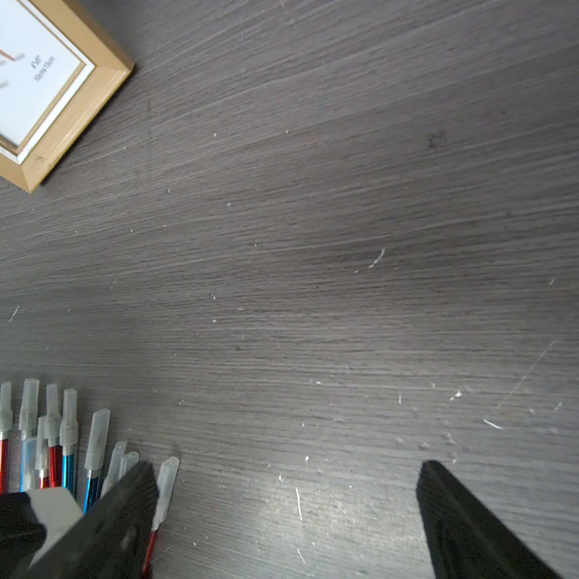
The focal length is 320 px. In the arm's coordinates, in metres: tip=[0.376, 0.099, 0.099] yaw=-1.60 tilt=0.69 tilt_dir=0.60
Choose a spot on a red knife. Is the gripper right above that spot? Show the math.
Red knife: at (151, 544)
Going straight down, the gripper lands at: (367, 407)
Gap right in the image ≈ -0.022 m
Gap up in the image ≈ -0.006 m
Image right, in the arm's axes = (cos(yaw), sin(yaw)) = (cos(-1.60), sin(-1.60)) = (-0.029, -1.000)
Image up, in the arm's axes = (-sin(yaw), cos(yaw)) = (1.000, -0.029)
Move = gap right × image right + gap up × image up = -0.022 × (-0.029, -1.000) + (-0.006) × (1.000, -0.029) = (-0.005, 0.022) m
Goal = tip + move = (0.376, 0.099) + (-0.005, 0.022) = (0.371, 0.121) m
Distance to move = √((-0.005)² + 0.022²) = 0.023 m
Lined up (within 0.02 m)? 0.023 ≥ 0.02, so no
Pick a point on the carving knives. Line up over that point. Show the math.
Carving knives: at (43, 452)
Going straight down, the gripper lands at: (367, 407)
Gap right in the image ≈ -0.262 m
Gap up in the image ≈ -0.060 m
Image right, in the arm's axes = (cos(yaw), sin(yaw)) = (cos(-1.60), sin(-1.60)) = (-0.029, -1.000)
Image up, in the arm's axes = (-sin(yaw), cos(yaw)) = (1.000, -0.029)
Move = gap right × image right + gap up × image up = -0.262 × (-0.029, -1.000) + (-0.060) × (1.000, -0.029) = (-0.052, 0.264) m
Goal = tip + move = (0.376, 0.099) + (-0.052, 0.264) = (0.324, 0.363) m
Distance to move = √((-0.052)² + 0.264²) = 0.269 m
Lined up already (within 0.02 m)? 0.269 ≥ 0.02, so no
